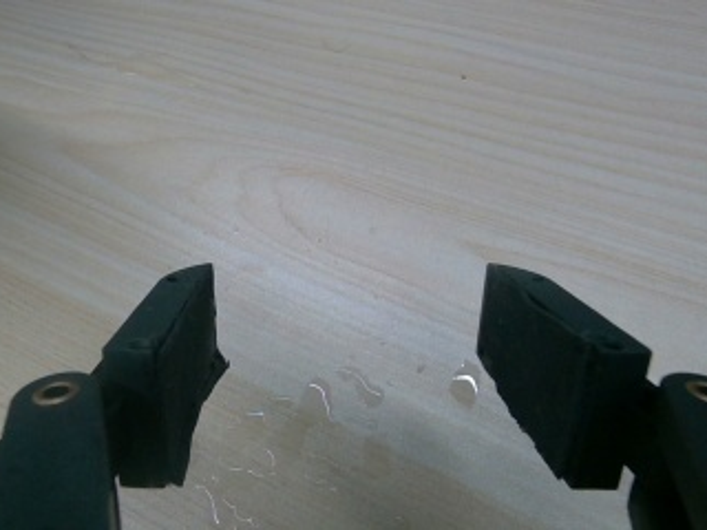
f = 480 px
**Report the depth value at pixel x=25, y=281.
a) 0.31 m
b) 0.15 m
c) 0.07 m**
b

**Along the viewing direction, how far away is pixel x=173, y=367?
a) 0.11 m
b) 0.07 m
c) 0.05 m**
b

**Judge whether pixel x=489, y=438 lies more than 0.06 m away from the camera.
a) No
b) Yes**
b

**What's the z-distance of pixel x=588, y=248 from the camera?
a) 0.69 m
b) 0.08 m
c) 0.33 m
d) 0.16 m**
d

**Range to pixel x=297, y=305?
a) 0.67 m
b) 0.14 m
c) 0.31 m**
b

**How far does the camera sit from pixel x=655, y=111?
a) 0.10 m
b) 0.05 m
c) 0.20 m
d) 0.03 m**
c

